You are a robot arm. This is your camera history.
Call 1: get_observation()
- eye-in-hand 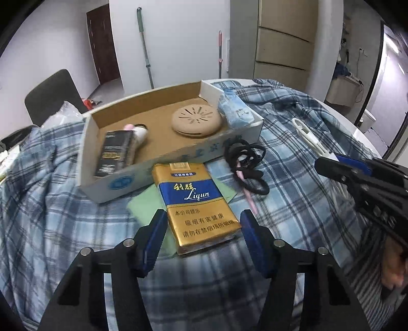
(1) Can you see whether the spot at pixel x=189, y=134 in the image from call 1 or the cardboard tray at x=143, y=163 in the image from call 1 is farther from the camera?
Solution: spot at pixel x=189, y=134 in the image from call 1
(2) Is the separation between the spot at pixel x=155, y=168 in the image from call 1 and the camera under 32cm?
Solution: Yes
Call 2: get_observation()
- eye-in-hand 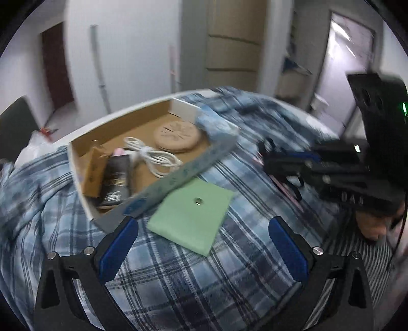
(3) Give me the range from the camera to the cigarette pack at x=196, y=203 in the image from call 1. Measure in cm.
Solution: 12.9
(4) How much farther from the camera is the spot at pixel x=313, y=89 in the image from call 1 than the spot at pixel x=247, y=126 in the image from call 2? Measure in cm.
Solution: 75.3
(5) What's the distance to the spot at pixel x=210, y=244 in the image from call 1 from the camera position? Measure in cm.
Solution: 11.4
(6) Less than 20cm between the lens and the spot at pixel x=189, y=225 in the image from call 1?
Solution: Yes
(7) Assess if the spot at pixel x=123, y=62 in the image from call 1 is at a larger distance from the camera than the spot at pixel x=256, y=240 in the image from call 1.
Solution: Yes
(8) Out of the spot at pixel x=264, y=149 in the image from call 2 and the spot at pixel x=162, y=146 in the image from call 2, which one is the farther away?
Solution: spot at pixel x=162, y=146 in the image from call 2
